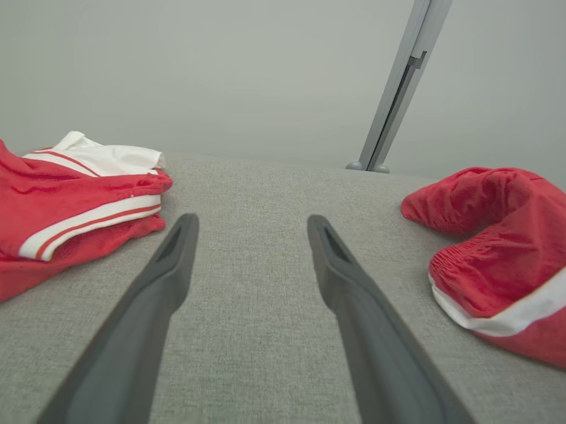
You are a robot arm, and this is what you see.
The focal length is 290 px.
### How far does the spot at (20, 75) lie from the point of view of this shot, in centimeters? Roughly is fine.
54

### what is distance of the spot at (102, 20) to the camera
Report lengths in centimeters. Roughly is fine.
50

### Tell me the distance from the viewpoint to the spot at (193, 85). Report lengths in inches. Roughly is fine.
23

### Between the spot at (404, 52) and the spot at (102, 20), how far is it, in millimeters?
591

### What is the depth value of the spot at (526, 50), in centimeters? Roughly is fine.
57

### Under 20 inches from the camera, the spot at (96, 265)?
Yep.

